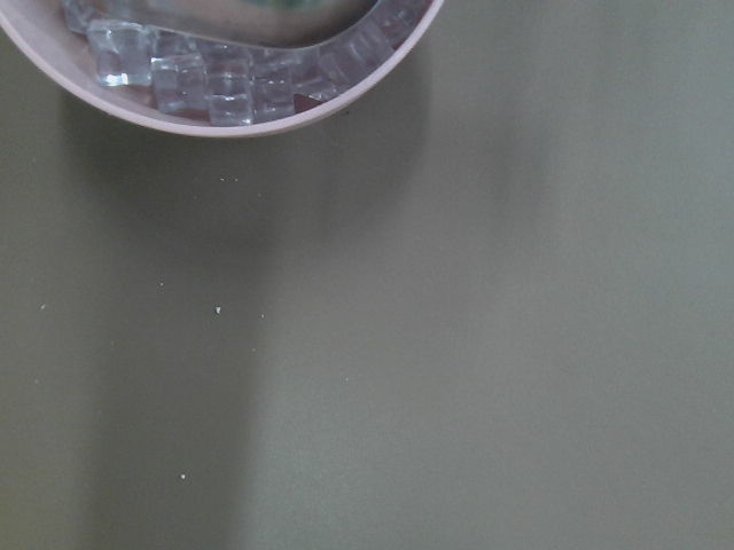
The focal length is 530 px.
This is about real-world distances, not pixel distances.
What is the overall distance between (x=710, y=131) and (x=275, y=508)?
332 millimetres

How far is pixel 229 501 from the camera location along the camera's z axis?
0.30m

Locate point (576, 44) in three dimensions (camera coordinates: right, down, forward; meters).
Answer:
(0.118, -0.130, 0.301)

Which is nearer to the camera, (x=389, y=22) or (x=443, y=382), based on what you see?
(x=389, y=22)

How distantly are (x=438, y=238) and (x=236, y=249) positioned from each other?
115mm

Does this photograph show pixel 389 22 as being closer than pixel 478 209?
Yes

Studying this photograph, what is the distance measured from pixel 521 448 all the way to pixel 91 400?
0.25 metres

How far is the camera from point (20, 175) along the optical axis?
29.5 centimetres

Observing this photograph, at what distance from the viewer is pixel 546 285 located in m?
0.31

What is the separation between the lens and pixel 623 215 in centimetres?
30.5

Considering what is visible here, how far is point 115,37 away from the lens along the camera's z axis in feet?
0.76

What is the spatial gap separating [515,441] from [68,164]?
0.30 m

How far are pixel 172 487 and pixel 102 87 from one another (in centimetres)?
21.7

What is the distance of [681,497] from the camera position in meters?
0.31

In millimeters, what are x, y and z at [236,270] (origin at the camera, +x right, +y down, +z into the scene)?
(-75, -1, 301)

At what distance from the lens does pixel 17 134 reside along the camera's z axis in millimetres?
295

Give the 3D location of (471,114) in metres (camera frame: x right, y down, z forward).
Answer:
(0.059, -0.091, 0.301)

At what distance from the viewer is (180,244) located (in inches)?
11.79

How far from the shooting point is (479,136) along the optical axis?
0.30 metres

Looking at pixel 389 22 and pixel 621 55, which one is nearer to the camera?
pixel 389 22

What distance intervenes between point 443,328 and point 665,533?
18.1cm
